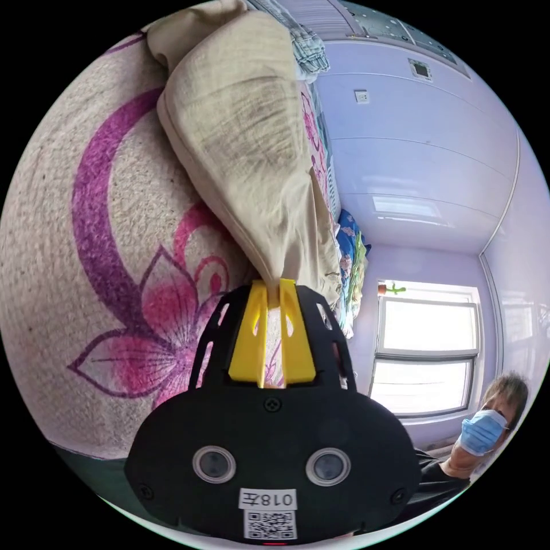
Operator: From where the camera is, is the surface at (160, 262) the more distant one compared to the surface at (389, 291)?
Robot: No
Operator: Range to the surface at (379, 238)? Roughly is fine.
Robot: The camera depth at the surface at (379, 238) is 202 centimetres.
Operator: What distance is the surface at (324, 176) from the camera at? Roughly is fine.
Robot: By my estimate, the surface at (324, 176) is 77 centimetres from the camera.
Operator: Please tell me the depth of the surface at (373, 153) as seen from the camera. Roughly is fine.
Robot: From where the picture was taken, the surface at (373, 153) is about 113 centimetres away.
